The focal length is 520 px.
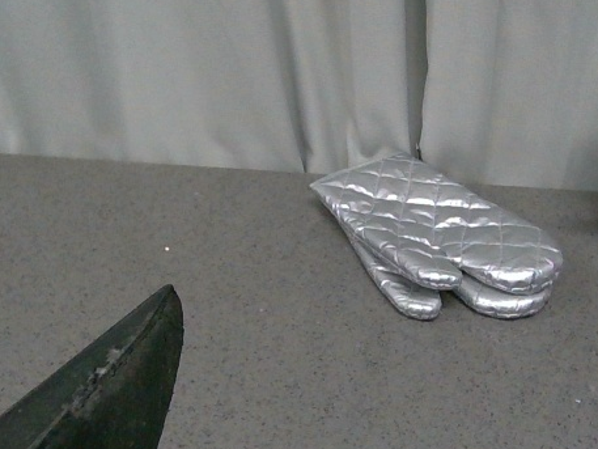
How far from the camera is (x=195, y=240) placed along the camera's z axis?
592 millimetres

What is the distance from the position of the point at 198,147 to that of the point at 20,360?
351 millimetres

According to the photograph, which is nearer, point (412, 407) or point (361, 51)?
point (412, 407)

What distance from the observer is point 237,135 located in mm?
698

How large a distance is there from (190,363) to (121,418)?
38.7 centimetres

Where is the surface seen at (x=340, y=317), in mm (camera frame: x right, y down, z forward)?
(40, 86, 490)

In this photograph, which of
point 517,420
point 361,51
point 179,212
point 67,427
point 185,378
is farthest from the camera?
point 179,212

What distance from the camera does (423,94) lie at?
0.63 m

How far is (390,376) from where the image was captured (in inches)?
17.03

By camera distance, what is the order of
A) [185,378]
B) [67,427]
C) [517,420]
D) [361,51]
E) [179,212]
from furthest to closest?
[179,212], [361,51], [185,378], [517,420], [67,427]

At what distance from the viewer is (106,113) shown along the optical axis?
0.71m

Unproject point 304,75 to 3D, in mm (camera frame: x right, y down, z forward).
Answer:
(7, -185, 641)

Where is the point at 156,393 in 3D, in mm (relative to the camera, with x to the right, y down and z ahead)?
(-23, 28, 90)

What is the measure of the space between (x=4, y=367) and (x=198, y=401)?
0.557 ft

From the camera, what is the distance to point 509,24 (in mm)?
555

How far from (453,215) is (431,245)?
63 mm

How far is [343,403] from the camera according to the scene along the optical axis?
412mm

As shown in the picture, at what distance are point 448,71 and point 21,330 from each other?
505mm

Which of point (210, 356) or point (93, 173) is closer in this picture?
point (210, 356)

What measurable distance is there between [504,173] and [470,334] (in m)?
0.28

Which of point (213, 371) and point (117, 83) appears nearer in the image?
point (213, 371)

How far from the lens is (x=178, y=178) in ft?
2.31

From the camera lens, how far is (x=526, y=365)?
434mm
